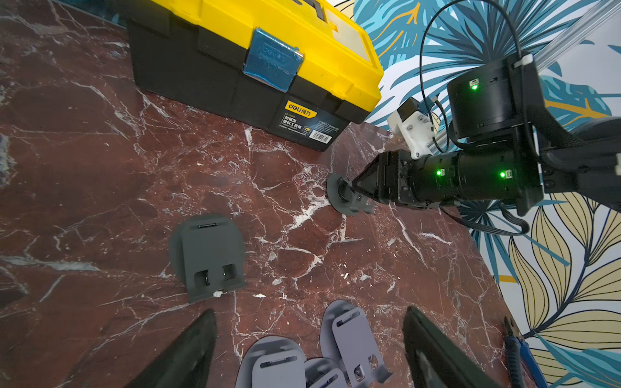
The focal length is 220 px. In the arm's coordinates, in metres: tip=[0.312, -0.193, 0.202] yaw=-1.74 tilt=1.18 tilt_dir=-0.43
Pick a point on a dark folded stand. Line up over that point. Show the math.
Dark folded stand: at (207, 254)
Where the gripper would land: (213, 344)
Error right in the image ≈ -0.031 m
Error up in the image ≈ 0.078 m
Image right, in the arm's axes = (cos(yaw), sin(yaw)) = (cos(-1.74), sin(-1.74)) = (-0.168, -0.986)
Image up, in the arm's axes = (-sin(yaw), cos(yaw)) = (0.986, -0.168)
Move = error right · image right + error up · image up = -0.031 · (-0.168, -0.986) + 0.078 · (0.986, -0.168) = (0.082, 0.017) m
Goal = tip + move = (0.312, -0.193) + (0.082, 0.017) = (0.394, -0.176) m
Length of the move = √(0.082² + 0.017²) = 0.084 m
Lined up before the move (within 0.02 m)? 0.084 ≥ 0.02, so no
